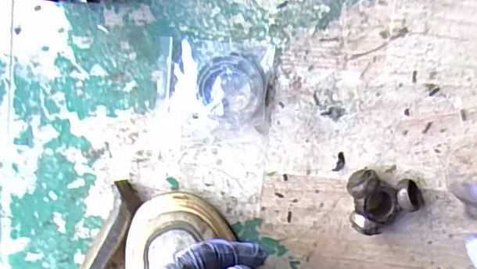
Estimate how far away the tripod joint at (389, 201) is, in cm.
47.6
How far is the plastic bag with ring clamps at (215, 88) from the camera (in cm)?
47.6
